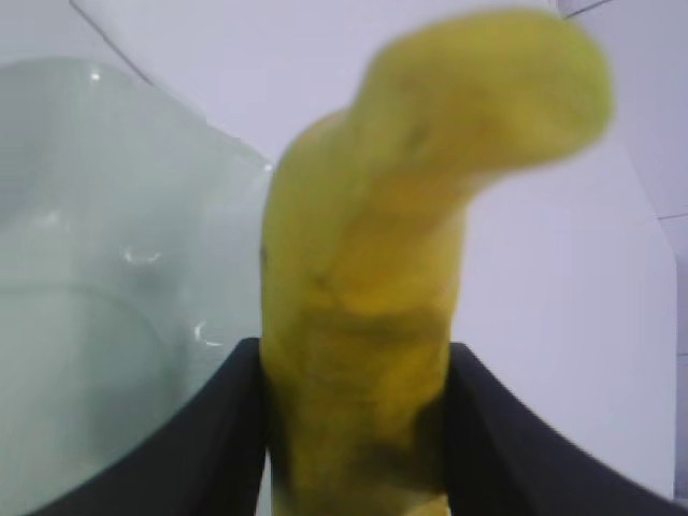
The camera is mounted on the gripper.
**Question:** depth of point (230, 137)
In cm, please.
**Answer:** 27.9

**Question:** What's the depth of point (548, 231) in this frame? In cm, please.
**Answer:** 59.8

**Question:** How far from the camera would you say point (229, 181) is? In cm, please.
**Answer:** 27.1

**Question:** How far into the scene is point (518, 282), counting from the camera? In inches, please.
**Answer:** 20.2

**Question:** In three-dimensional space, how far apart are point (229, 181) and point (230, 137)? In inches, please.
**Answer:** 1.0

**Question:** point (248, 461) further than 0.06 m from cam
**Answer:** yes

